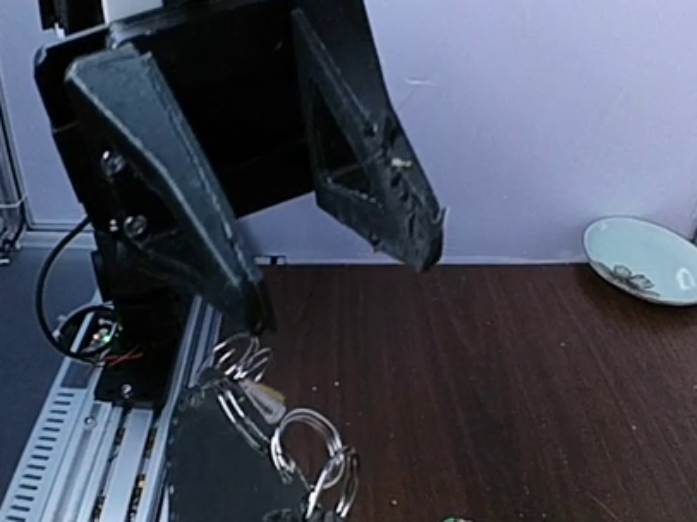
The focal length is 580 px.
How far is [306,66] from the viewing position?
15.2 centimetres

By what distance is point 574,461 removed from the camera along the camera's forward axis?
483mm

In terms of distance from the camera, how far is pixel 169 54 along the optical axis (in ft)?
0.474

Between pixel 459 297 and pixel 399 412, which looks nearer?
pixel 399 412

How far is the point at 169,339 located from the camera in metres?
0.568

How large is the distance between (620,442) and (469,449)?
5.94 inches

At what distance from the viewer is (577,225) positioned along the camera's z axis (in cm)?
79.3

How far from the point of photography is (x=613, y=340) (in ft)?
2.023

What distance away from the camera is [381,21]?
62.5 centimetres

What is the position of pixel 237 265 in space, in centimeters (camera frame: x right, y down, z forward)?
(-2.1, 0.1, 10.8)

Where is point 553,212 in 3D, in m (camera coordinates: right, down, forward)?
(0.286, -0.065, 0.778)

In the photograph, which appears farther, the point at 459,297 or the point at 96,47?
the point at 459,297

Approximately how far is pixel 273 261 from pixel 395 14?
0.340m

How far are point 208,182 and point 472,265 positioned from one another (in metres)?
0.640

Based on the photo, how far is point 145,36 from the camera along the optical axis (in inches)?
5.49

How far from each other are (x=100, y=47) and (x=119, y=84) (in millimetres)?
37

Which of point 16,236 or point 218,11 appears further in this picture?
point 16,236
